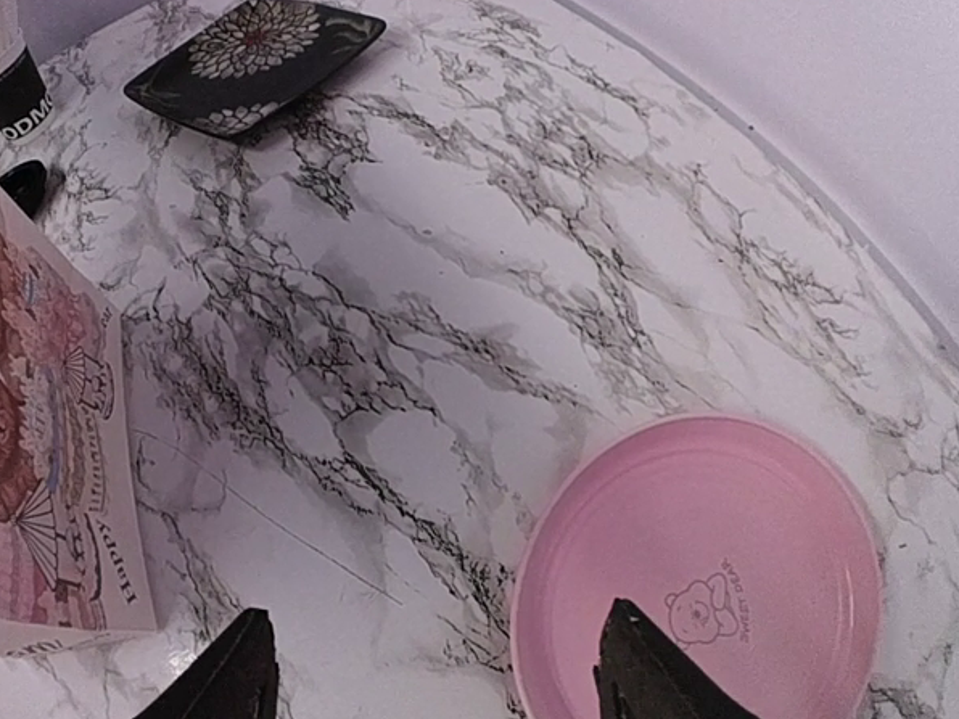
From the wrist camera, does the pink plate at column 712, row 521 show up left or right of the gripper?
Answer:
right
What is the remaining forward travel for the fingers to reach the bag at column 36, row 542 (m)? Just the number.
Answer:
0.066
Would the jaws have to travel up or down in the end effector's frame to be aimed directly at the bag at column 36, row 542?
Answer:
down
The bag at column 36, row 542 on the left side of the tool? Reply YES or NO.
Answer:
YES
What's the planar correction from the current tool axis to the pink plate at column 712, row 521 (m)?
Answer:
right 0.142 and down 0.098
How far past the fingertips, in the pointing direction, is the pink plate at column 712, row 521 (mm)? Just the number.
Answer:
127
